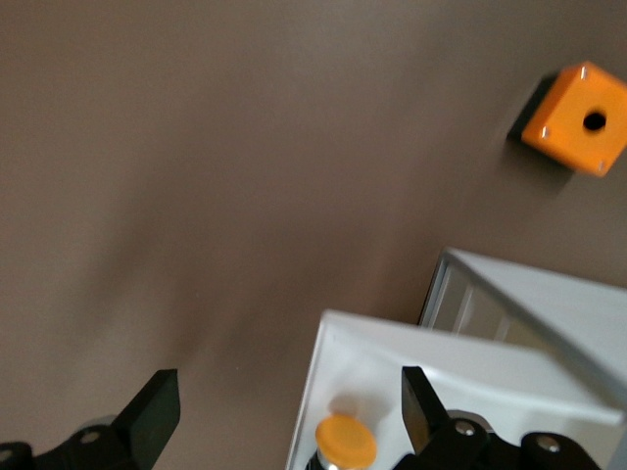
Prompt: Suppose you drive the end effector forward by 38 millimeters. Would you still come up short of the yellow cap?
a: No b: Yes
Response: b: Yes

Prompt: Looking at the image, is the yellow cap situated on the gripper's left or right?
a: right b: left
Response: a: right

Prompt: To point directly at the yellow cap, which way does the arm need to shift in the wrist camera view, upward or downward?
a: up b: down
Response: b: down

